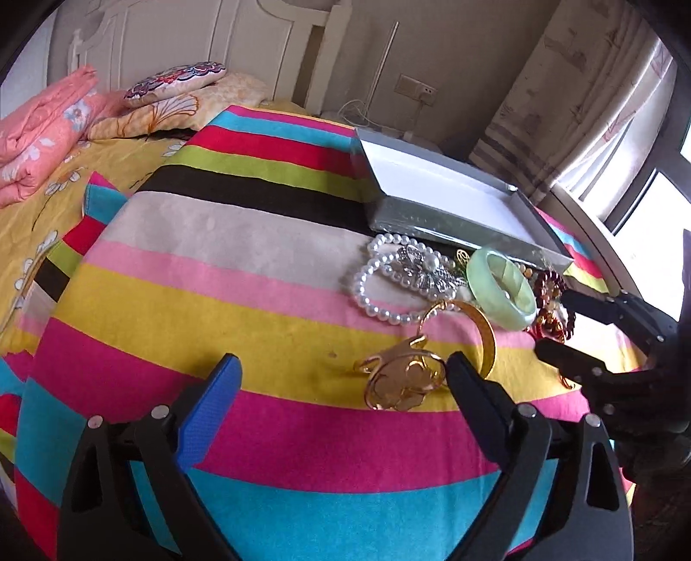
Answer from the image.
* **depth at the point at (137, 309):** 11.5 cm
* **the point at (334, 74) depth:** 80.0 cm
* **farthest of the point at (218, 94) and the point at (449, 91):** the point at (449, 91)
